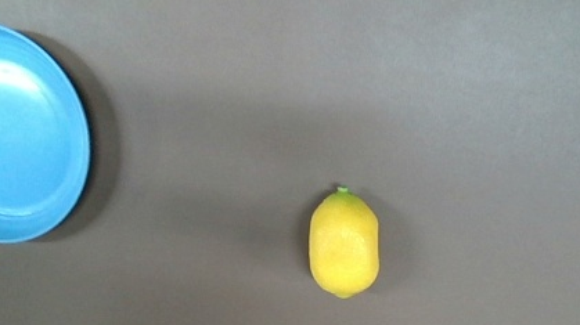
- How much does the lemon measure along its longest side?
- The estimate for the length of the lemon is 9cm.
- Determine the physical width of the lemon.
- In reality, the lemon is 5cm wide.
